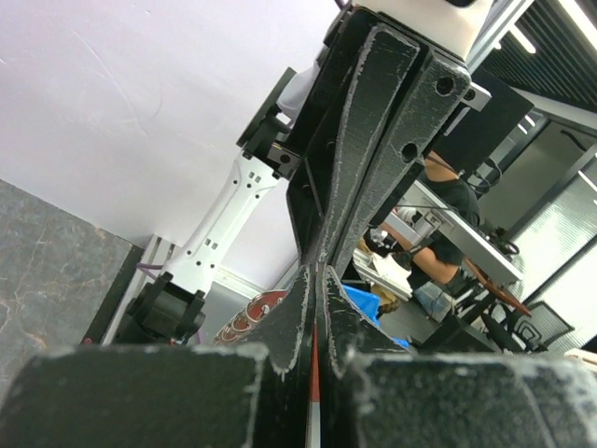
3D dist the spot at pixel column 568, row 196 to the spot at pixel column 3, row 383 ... 487 cm
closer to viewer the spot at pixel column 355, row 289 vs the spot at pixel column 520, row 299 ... the spot at pixel column 355, row 289
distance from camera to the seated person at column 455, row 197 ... 98 cm
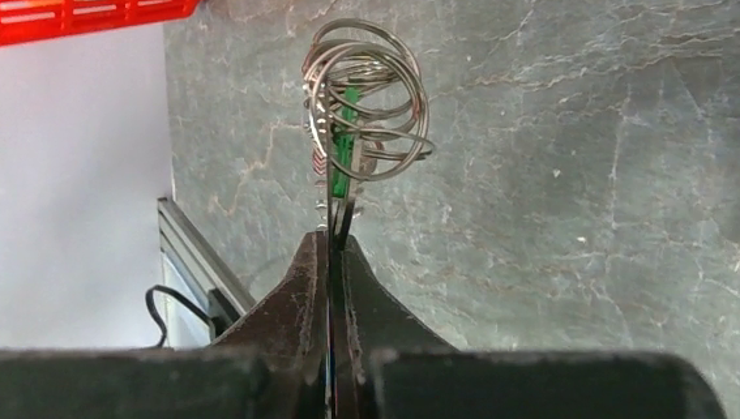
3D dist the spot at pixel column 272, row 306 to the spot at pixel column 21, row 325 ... 74 cm
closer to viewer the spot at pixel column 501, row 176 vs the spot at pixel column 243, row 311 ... the spot at pixel column 501, row 176
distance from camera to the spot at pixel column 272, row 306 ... 9 cm
